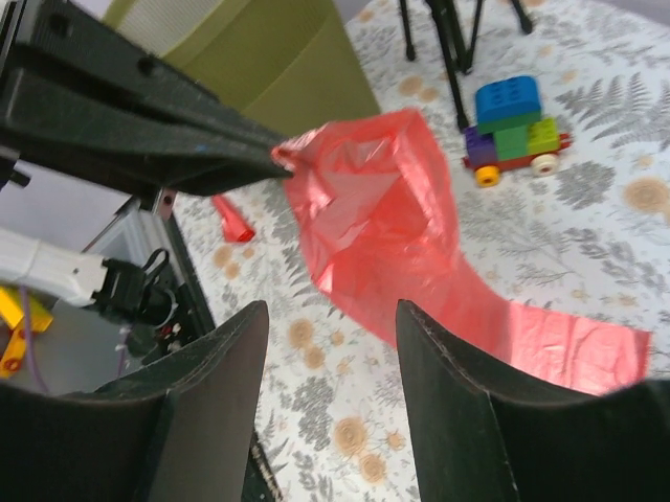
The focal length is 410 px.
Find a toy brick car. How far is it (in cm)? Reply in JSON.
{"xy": [510, 138], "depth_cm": 44.4}
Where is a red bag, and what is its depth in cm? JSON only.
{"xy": [369, 190], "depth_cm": 18.5}
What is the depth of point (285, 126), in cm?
51.0
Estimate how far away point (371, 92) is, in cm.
59.2
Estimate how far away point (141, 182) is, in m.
0.22
